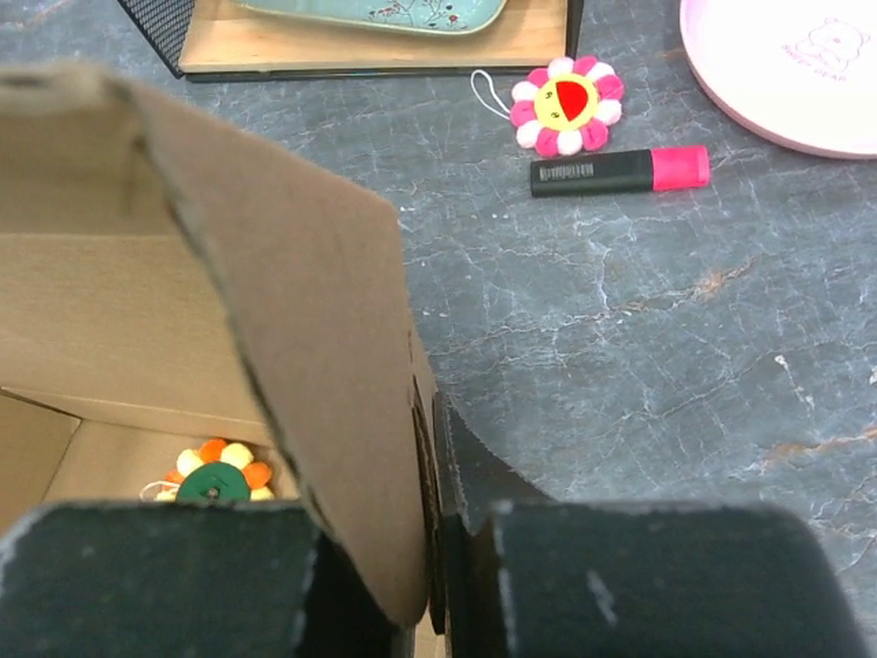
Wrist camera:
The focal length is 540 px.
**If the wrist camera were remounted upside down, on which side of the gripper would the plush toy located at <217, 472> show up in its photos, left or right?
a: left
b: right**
b: right

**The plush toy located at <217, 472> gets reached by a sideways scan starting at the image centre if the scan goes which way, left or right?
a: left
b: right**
a: left

